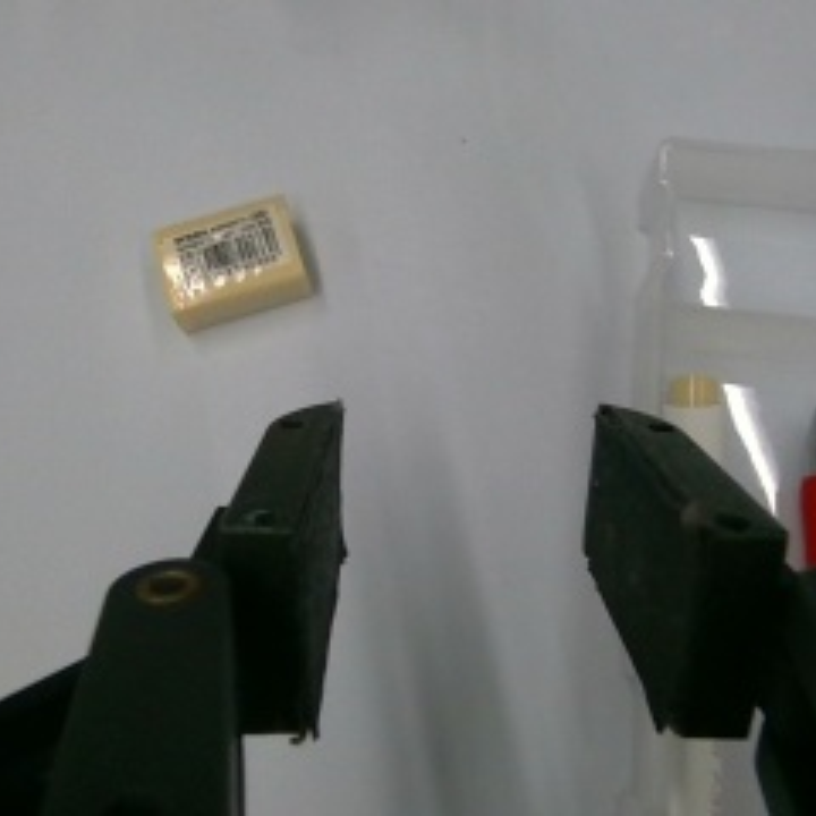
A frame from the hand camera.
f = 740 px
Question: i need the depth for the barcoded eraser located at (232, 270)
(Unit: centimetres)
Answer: The depth is 17 cm.

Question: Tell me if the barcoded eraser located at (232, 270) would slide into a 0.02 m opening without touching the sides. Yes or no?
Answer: no

